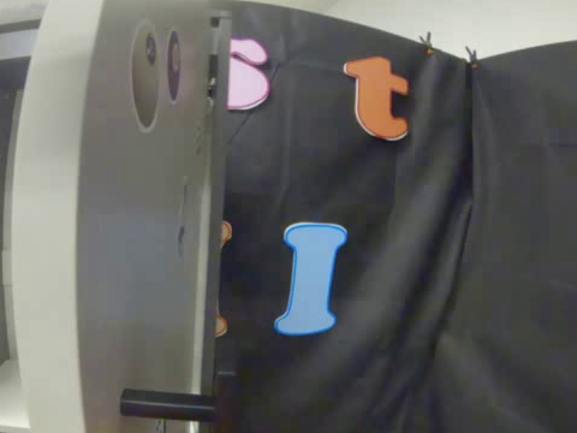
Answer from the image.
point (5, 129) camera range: 57.5 cm
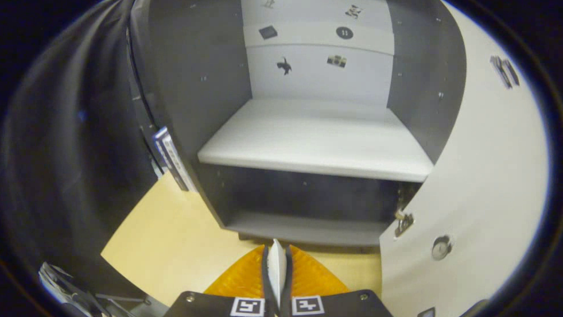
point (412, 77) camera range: 24.6 cm
